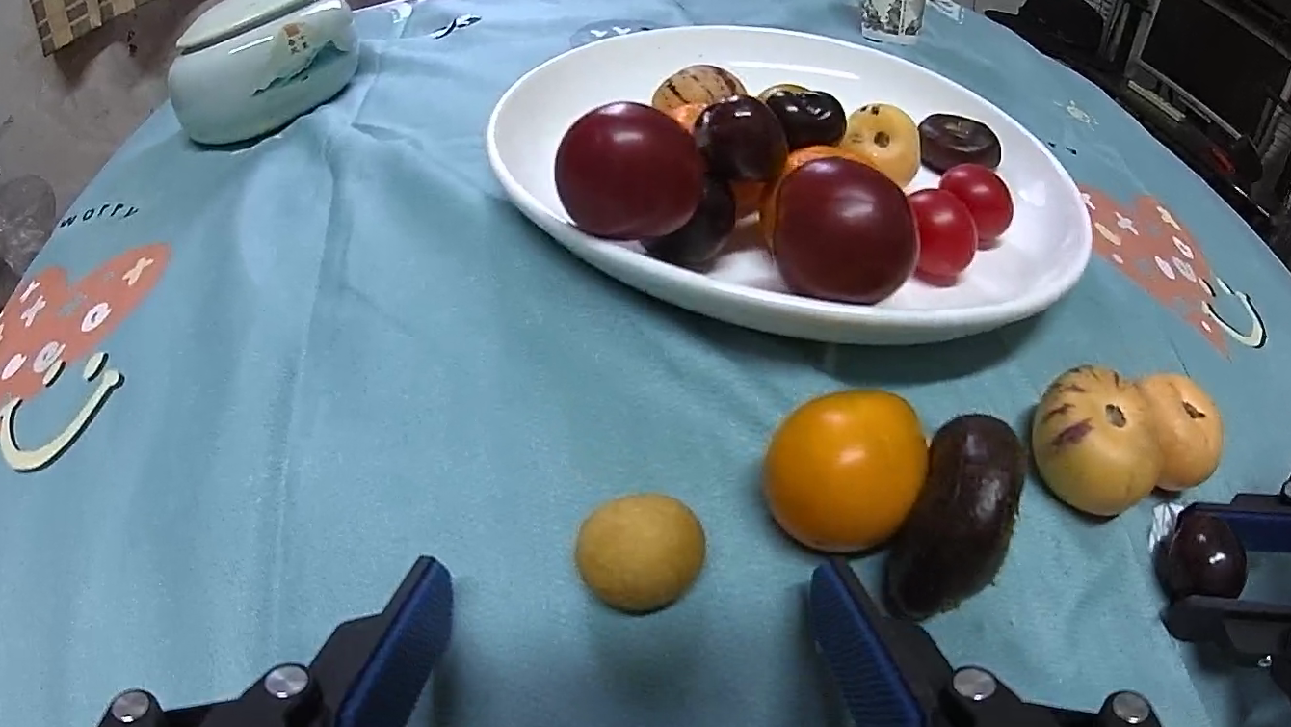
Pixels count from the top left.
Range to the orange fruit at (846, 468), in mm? 115 mm
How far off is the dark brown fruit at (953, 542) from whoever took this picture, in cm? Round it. 10 cm
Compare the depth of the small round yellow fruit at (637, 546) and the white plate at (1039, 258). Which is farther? The white plate
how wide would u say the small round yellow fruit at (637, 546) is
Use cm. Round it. 3 cm
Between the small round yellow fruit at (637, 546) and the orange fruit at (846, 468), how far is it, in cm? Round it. 5 cm
